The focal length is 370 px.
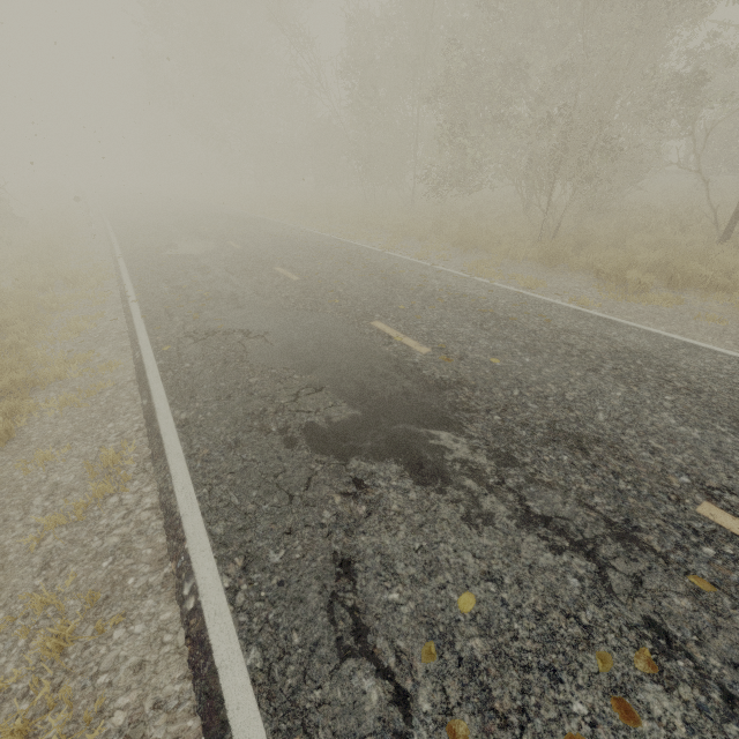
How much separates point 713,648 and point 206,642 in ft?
10.6

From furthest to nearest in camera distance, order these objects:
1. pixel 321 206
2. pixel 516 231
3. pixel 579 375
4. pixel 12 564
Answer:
1. pixel 321 206
2. pixel 516 231
3. pixel 579 375
4. pixel 12 564

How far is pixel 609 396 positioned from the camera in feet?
14.7

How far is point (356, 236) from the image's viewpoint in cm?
1523

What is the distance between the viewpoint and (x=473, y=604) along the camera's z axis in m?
2.55

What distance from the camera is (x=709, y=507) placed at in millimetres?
3074

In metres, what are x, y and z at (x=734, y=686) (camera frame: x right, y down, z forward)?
(2.07, 1.79, 2.09)

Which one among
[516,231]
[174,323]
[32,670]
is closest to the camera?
[32,670]

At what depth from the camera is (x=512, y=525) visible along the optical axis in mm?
3043

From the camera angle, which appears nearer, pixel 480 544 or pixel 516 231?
pixel 480 544

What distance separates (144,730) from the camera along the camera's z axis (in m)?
2.25

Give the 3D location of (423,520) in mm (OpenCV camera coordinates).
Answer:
(459, 1289, 3160)

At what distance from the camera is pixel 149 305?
8.55m

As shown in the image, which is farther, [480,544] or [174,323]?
[174,323]

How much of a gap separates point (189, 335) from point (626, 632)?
711cm

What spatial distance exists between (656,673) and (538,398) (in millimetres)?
2755

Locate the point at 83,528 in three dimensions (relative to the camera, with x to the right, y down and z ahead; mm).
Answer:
(-2760, 1533, 3568)

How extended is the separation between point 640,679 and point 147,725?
2.96m

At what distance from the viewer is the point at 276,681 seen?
90.7 inches

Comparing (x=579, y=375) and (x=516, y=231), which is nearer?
(x=579, y=375)

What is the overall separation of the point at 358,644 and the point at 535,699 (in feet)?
3.51

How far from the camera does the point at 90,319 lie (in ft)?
27.4
